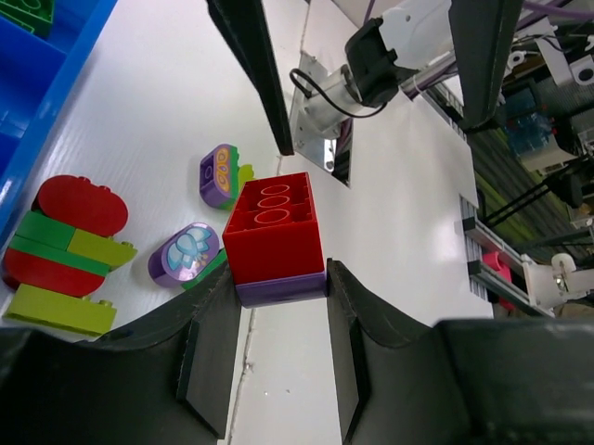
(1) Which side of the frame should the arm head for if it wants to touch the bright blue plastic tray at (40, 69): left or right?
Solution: left
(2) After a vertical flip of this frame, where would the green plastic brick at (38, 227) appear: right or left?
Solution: left
